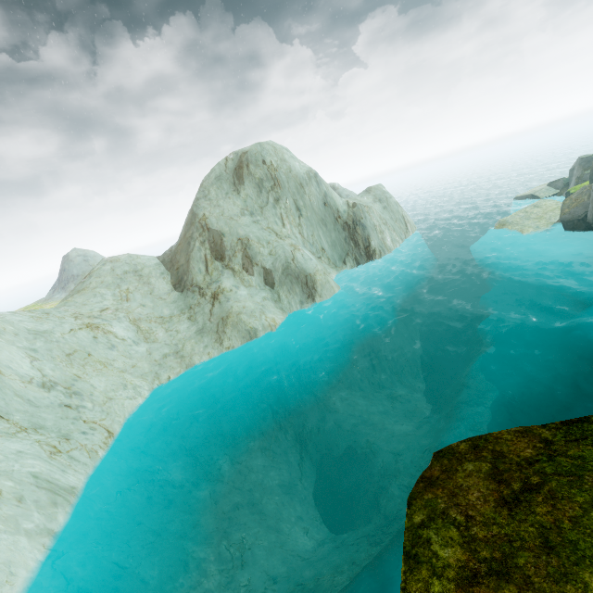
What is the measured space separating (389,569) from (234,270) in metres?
19.2

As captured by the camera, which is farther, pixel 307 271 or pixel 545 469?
pixel 307 271

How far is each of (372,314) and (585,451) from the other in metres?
22.5

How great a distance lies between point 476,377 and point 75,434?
20.3 metres

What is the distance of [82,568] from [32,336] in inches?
447

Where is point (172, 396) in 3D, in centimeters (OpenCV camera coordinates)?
(-732, 589, 1755)

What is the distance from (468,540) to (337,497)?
1655cm

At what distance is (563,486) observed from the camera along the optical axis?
2.82 meters

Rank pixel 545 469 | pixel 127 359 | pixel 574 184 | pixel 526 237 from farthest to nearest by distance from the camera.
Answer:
pixel 574 184 → pixel 526 237 → pixel 127 359 → pixel 545 469

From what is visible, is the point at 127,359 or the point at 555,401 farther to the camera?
the point at 127,359

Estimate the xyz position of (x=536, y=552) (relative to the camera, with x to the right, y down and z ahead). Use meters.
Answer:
(1.95, 2.08, 2.40)

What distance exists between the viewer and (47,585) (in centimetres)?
901

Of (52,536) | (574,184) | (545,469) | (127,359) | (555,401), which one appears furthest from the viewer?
(574,184)

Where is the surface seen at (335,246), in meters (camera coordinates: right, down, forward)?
(3.85, -4.94, 29.02)

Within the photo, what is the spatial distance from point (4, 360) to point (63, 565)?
29.5ft

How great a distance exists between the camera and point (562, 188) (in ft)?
105

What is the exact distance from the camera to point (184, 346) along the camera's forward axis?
19.8 meters

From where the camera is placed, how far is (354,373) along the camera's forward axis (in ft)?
71.4

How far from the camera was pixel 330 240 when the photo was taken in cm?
2892

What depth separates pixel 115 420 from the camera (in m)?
14.9

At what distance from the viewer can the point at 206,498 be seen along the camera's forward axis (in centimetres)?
1441

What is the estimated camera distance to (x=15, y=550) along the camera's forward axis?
896cm

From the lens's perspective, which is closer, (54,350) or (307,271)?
(54,350)
